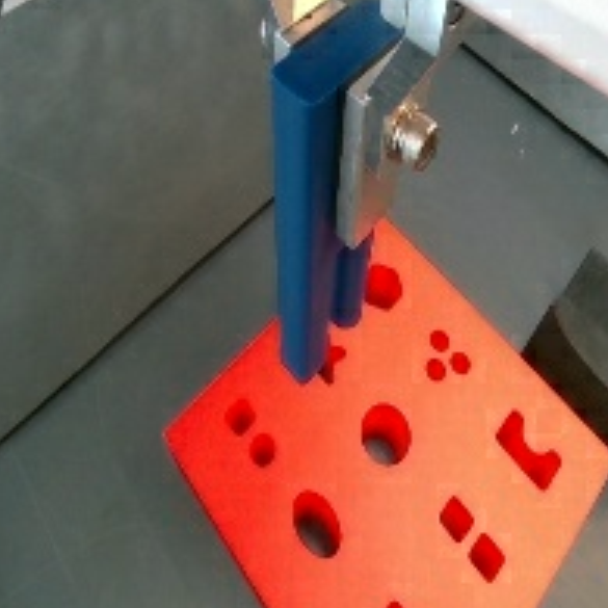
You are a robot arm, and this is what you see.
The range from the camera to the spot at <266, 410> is 0.356 metres.
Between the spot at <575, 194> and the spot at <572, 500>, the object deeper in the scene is the spot at <575, 194>.
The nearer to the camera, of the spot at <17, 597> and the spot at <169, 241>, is the spot at <17, 597>.
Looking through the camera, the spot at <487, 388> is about 0.365 metres away.
